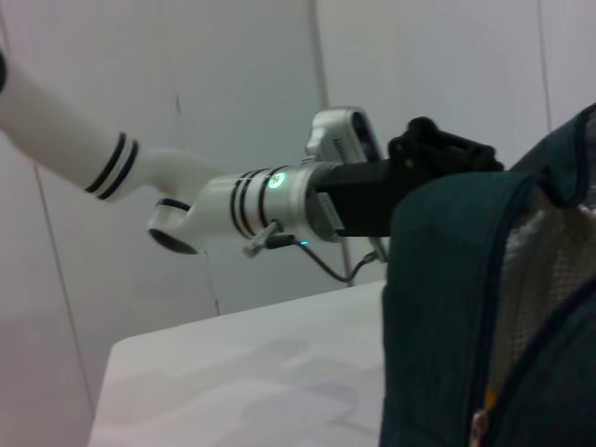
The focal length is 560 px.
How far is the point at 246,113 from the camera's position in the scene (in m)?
1.327

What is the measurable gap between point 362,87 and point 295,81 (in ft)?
0.804

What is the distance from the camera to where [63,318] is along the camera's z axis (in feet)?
4.476

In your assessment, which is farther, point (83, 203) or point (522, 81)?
point (83, 203)

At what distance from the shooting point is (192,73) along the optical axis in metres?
1.297

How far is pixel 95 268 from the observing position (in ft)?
4.434

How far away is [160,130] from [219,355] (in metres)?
0.844

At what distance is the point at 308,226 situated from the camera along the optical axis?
375mm

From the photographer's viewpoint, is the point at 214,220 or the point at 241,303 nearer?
the point at 214,220

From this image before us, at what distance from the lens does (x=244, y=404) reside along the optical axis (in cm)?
47.4

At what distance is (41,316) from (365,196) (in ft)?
4.030

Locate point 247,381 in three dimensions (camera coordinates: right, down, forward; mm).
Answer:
(-52, 142, 516)

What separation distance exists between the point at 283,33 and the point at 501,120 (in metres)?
0.697

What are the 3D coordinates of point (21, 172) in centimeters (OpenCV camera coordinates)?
(-64.1, -11.9, 129.3)

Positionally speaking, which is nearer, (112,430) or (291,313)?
(112,430)

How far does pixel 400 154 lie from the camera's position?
31.5cm

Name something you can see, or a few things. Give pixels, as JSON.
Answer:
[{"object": "bag", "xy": [448, 306]}]

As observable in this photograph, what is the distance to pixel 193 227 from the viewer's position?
0.465 m
